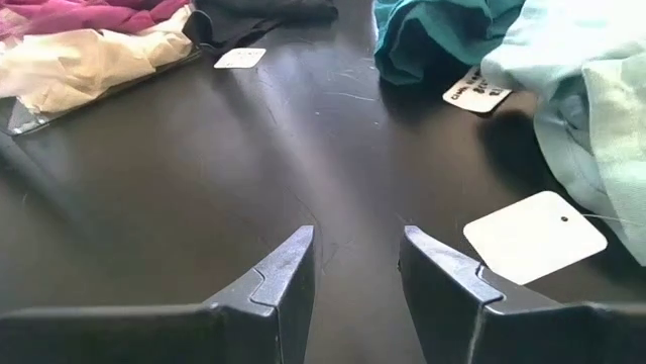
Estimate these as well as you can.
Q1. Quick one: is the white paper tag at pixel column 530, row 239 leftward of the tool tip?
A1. No.

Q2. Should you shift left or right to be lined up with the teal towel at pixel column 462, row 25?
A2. Right, judging by the image.

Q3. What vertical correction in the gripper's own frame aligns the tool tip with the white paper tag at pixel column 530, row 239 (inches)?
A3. The up/down offset of the white paper tag at pixel column 530, row 239 from the tool axis, in the gripper's own frame, is 0.8 inches down.

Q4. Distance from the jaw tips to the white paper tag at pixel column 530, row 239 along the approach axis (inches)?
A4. The white paper tag at pixel column 530, row 239 is 1.4 inches ahead.

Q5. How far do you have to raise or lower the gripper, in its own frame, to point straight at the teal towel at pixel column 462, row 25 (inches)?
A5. The gripper's vertical error to the teal towel at pixel column 462, row 25, expressed in its own frame, is 3.1 inches up.

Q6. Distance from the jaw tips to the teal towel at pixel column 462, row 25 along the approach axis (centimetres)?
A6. Something like 15.8 centimetres.

